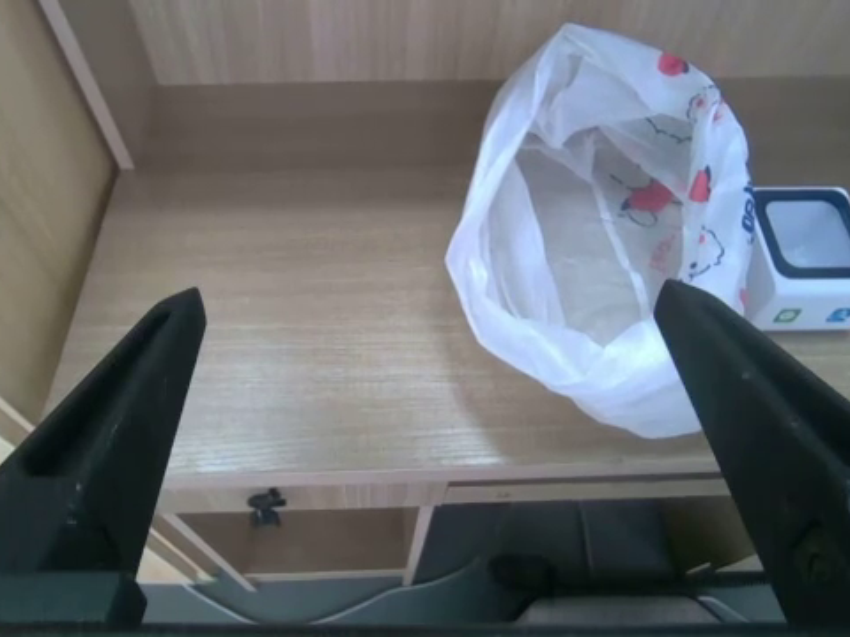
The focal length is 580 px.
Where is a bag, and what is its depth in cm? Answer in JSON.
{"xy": [606, 266], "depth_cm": 53.2}
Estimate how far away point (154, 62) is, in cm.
65.1
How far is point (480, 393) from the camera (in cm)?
46.3
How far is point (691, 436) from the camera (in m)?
0.447
